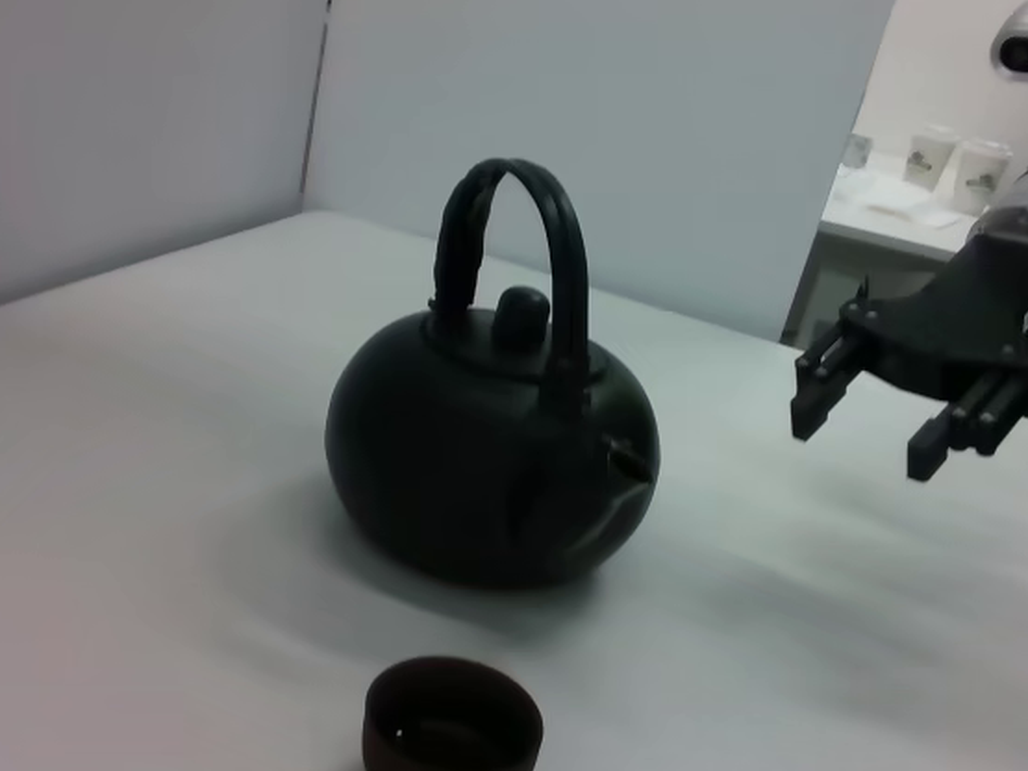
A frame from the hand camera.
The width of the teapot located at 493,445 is 12 centimeters.
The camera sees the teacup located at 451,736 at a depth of 35 centimeters.
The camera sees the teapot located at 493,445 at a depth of 40 centimeters.
